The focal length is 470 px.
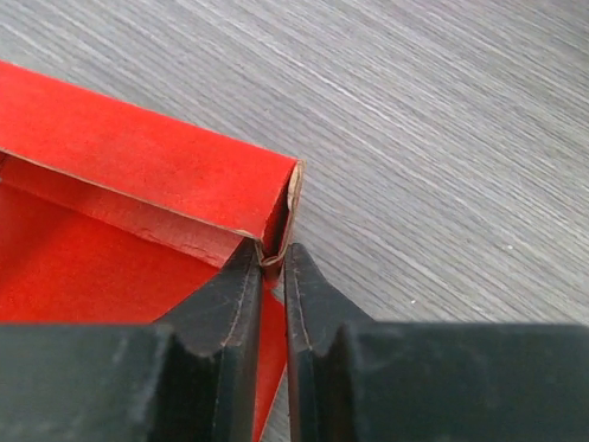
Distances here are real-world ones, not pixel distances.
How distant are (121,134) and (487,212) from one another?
15.4cm

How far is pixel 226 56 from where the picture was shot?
214 millimetres

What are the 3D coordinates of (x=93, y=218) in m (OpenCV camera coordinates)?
(-0.078, -0.001, 0.177)

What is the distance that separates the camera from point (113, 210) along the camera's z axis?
17.7 cm

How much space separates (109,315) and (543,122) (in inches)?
8.08

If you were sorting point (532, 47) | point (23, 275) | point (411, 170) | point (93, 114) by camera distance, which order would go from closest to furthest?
point (93, 114)
point (23, 275)
point (411, 170)
point (532, 47)

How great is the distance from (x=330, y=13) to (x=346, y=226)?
0.111 meters

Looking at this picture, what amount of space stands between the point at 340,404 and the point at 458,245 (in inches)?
6.40

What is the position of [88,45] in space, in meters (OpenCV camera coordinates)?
(-0.098, -0.083, 0.211)

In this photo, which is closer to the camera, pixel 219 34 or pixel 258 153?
pixel 258 153

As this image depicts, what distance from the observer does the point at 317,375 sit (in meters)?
0.047

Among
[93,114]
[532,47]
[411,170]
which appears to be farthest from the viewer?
[532,47]

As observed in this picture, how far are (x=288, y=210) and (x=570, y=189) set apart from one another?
14.9 cm

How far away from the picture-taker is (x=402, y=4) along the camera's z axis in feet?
0.759

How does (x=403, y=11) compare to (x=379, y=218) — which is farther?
(x=403, y=11)

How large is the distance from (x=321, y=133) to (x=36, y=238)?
0.407ft

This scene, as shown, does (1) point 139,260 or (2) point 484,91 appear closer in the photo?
(1) point 139,260

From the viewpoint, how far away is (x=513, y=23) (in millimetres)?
232

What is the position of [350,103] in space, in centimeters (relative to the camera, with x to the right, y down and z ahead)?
(2.5, -5.4, 21.1)

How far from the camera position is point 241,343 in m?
0.075

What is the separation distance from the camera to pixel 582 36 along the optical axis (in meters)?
0.233

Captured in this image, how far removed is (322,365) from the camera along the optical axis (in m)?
0.047

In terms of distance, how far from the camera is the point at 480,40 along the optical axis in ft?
0.746
